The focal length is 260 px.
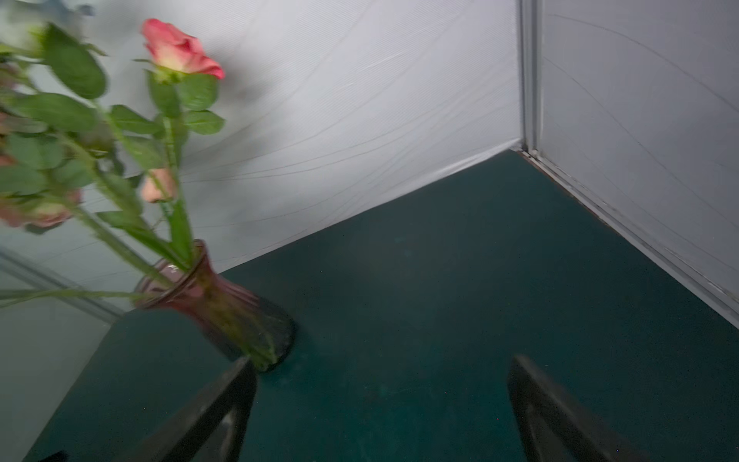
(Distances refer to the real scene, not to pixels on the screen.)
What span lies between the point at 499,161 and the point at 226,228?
0.653 meters

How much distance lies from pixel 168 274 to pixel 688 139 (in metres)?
0.665

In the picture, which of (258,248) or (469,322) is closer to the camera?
(469,322)

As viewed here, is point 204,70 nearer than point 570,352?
No

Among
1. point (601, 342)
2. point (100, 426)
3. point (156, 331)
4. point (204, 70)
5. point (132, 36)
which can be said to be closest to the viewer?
point (601, 342)

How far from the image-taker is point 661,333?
27.6 cm

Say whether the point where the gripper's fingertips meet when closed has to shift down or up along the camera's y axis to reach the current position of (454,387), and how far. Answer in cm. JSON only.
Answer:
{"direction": "down", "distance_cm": 13.6}

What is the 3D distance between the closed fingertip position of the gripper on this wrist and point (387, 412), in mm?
287

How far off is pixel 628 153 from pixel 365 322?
46.2 cm

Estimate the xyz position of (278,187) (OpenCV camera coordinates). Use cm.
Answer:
(-23.4, -7.7, 58.3)

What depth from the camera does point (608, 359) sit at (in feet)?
0.913

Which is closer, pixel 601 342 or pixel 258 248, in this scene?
pixel 601 342

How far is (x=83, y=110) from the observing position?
26.6cm

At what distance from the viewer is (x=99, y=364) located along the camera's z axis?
2.048ft

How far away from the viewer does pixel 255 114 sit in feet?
1.605

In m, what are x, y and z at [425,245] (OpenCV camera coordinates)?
(0.082, 0.039, 0.483)

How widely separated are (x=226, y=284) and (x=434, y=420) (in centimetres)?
31.7

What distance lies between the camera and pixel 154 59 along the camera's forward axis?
12.76 inches

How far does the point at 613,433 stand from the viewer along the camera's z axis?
63 millimetres

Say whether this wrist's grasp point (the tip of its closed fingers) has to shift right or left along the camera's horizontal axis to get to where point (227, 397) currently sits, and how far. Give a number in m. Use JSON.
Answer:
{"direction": "left", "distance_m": 0.045}

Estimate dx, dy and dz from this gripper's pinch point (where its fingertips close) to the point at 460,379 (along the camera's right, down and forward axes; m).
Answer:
(0.097, 0.129, 0.225)

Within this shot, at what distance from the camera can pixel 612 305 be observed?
0.310 m

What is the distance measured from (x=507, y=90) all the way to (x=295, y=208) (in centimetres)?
52.6

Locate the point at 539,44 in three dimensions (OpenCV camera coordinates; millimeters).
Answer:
(293, -313, 484)

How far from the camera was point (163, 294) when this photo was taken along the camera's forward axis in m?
0.314

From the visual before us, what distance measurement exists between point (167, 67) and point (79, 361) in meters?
0.760

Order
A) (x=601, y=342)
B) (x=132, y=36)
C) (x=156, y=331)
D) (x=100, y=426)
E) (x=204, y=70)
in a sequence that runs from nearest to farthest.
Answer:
(x=601, y=342), (x=204, y=70), (x=132, y=36), (x=100, y=426), (x=156, y=331)
